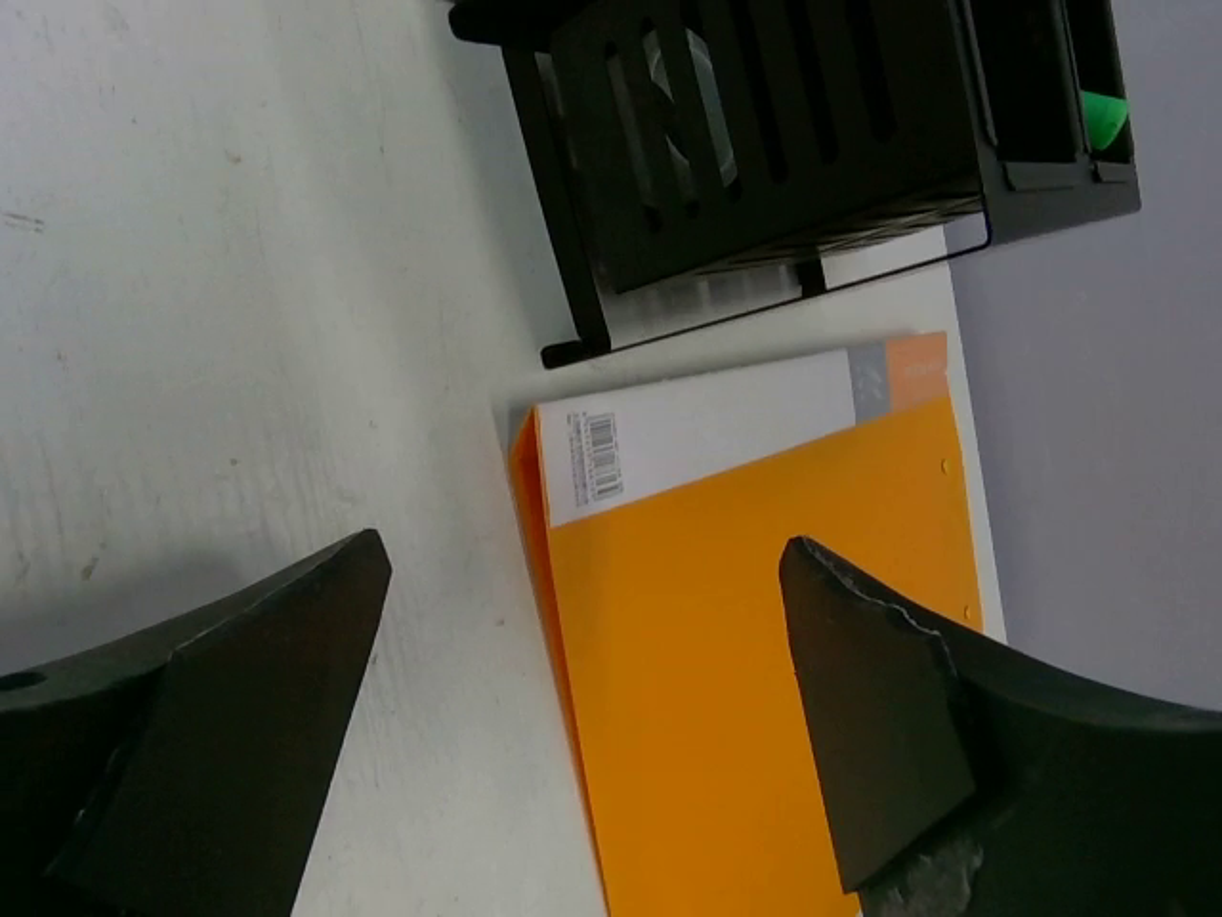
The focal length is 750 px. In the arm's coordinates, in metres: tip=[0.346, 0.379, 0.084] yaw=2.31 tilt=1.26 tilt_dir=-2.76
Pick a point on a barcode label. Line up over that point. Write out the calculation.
Barcode label: at (592, 430)
Where the gripper would land: (410, 568)
Error right in the image ≈ 0.049 m
Error up in the image ≈ 0.043 m
Image right, in the arm's axes = (cos(yaw), sin(yaw)) = (cos(2.31), sin(2.31)) = (-0.674, 0.739)
Image up, in the arm's axes = (-sin(yaw), cos(yaw)) = (-0.739, -0.674)
Move = error right · image right + error up · image up = 0.049 · (-0.674, 0.739) + 0.043 · (-0.739, -0.674) = (-0.065, 0.007) m
New position = tip + move = (0.346, 0.379) + (-0.065, 0.007) = (0.281, 0.386) m
Distance to move = √((-0.065)² + 0.007²) = 0.065 m
Lined up before the move (within 0.02 m)? 0.065 ≥ 0.02, so no
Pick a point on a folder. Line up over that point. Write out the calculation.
Folder: at (663, 495)
Where the gripper would land: (410, 568)
Error right in the image ≈ 0.084 m
Error up in the image ≈ 0.029 m
Image right, in the arm's axes = (cos(yaw), sin(yaw)) = (cos(2.31), sin(2.31)) = (-0.674, 0.739)
Image up, in the arm's axes = (-sin(yaw), cos(yaw)) = (-0.739, -0.674)
Move = error right · image right + error up · image up = 0.084 · (-0.674, 0.739) + 0.029 · (-0.739, -0.674) = (-0.078, 0.043) m
New position = tip + move = (0.346, 0.379) + (-0.078, 0.043) = (0.268, 0.422) m
Distance to move = √((-0.078)² + 0.043²) = 0.089 m
Lined up before the move (within 0.02 m)? 0.089 ≥ 0.02, so no
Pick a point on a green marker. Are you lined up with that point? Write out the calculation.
Green marker: at (1104, 109)
Where the gripper would land: (410, 568)
Error right in the image ≈ 0.165 m
Error up in the image ≈ 0.156 m
Image right, in the arm's axes = (cos(yaw), sin(yaw)) = (cos(2.31), sin(2.31)) = (-0.674, 0.739)
Image up, in the arm's axes = (-sin(yaw), cos(yaw)) = (-0.739, -0.674)
Move = error right · image right + error up · image up = 0.165 · (-0.674, 0.739) + 0.156 · (-0.739, -0.674) = (-0.226, 0.017) m
New position = tip + move = (0.346, 0.379) + (-0.226, 0.017) = (0.120, 0.396) m
Distance to move = √((-0.226)² + 0.017²) = 0.227 m
Lined up (within 0.02 m)? 0.227 ≥ 0.02, so no
